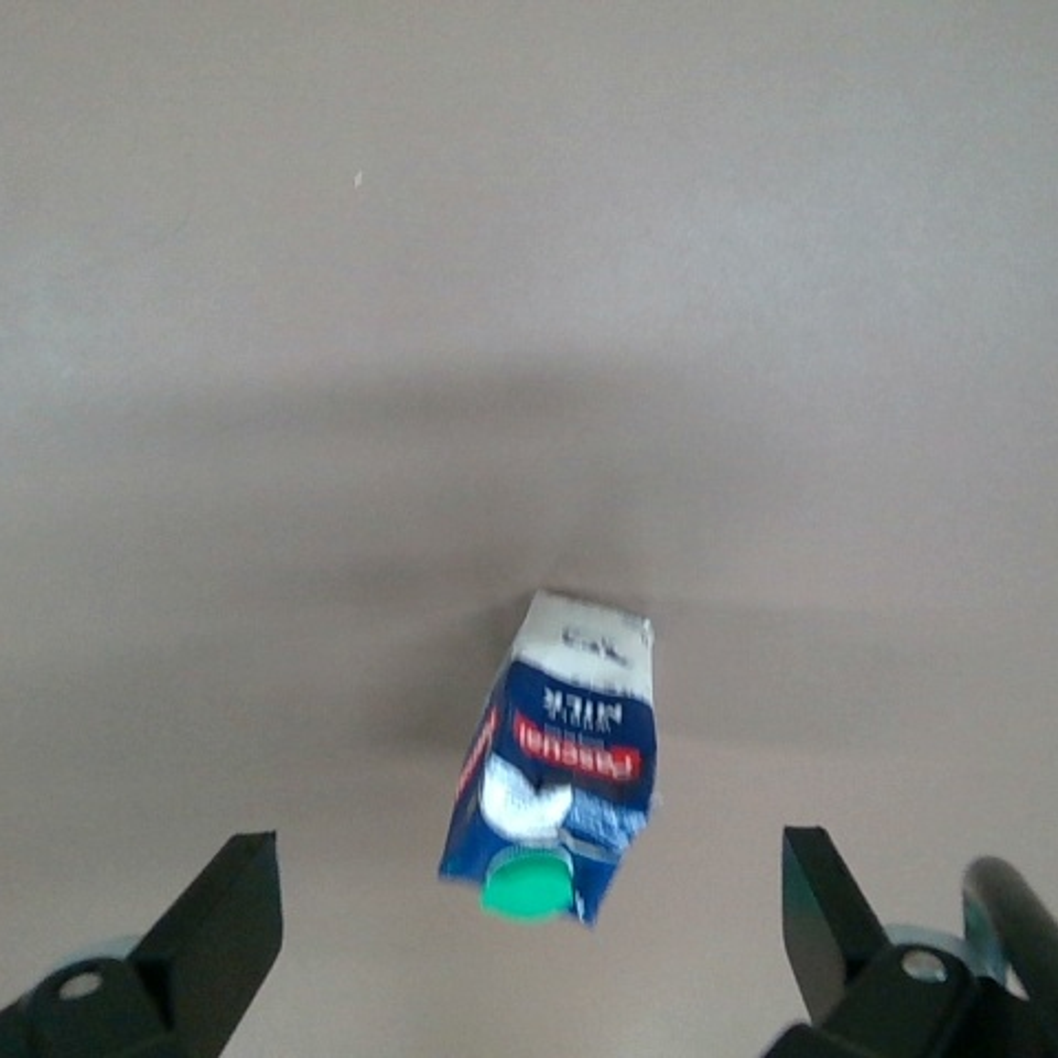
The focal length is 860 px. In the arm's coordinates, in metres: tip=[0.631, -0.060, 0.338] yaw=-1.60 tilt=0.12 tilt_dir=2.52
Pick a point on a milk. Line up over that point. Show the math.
Milk: at (558, 761)
Where the gripper would land: (603, 506)
Offset right in the picture ≈ -0.013 m
Offset up in the picture ≈ -0.074 m
Picture right, in the arm's axes = (cos(yaw), sin(yaw)) = (cos(-1.60), sin(-1.60)) = (-0.029, -1.000)
Picture up, in the arm's axes = (-sin(yaw), cos(yaw)) = (1.000, -0.029)
Move = offset right × picture right + offset up × picture up = -0.013 × (-0.029, -1.000) + (-0.074) × (1.000, -0.029) = (-0.074, 0.015) m
Goal = tip + move = (0.631, -0.060) + (-0.074, 0.015) = (0.557, -0.045) m
Distance to move = √((-0.074)² + 0.015²) = 0.076 m
Already lined up (within 0.02 m)? 0.076 ≥ 0.02, so no
